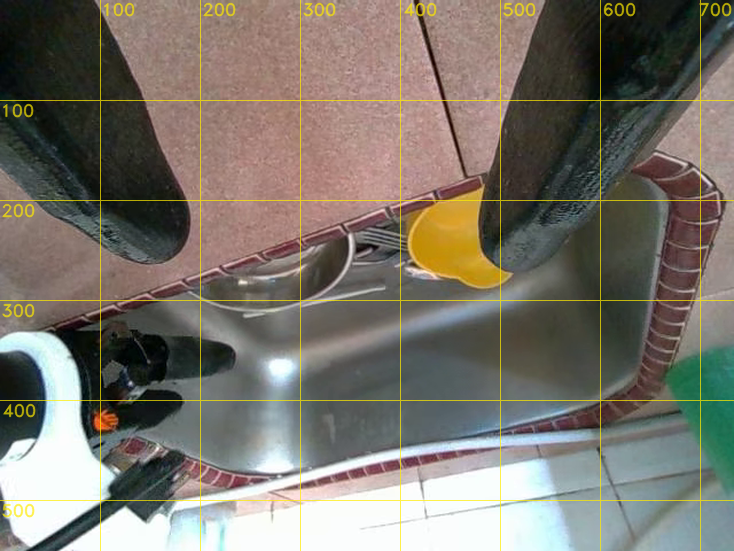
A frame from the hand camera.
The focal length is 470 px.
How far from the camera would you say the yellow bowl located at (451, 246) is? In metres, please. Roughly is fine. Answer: 0.40 m
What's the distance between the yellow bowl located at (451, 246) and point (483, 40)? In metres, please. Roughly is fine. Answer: 0.27 m
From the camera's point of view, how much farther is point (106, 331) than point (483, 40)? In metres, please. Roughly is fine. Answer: 0.10 m
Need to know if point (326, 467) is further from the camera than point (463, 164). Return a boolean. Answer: true
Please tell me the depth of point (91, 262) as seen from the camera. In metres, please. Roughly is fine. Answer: 0.19 m
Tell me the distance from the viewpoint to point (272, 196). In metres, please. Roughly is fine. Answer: 0.17 m
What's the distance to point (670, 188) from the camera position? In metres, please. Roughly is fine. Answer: 0.19 m
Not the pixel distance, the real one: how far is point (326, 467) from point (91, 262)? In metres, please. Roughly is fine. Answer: 0.34 m
